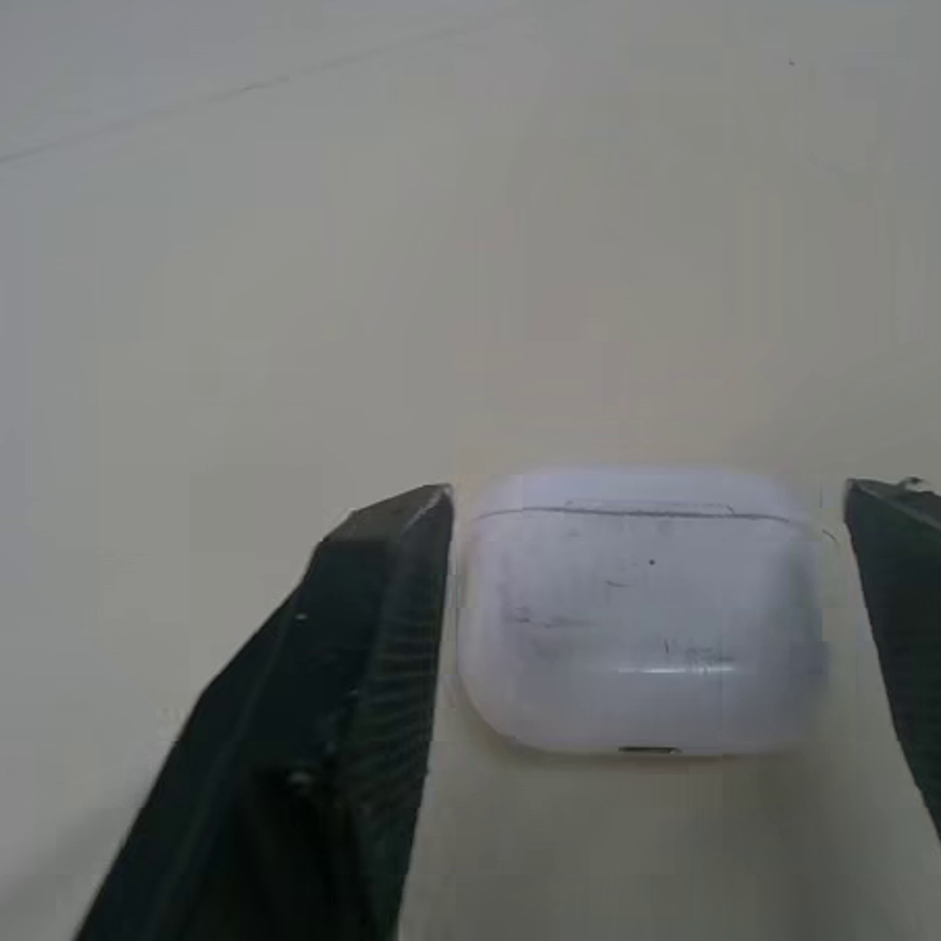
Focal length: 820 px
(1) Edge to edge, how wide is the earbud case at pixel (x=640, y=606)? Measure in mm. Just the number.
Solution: 47
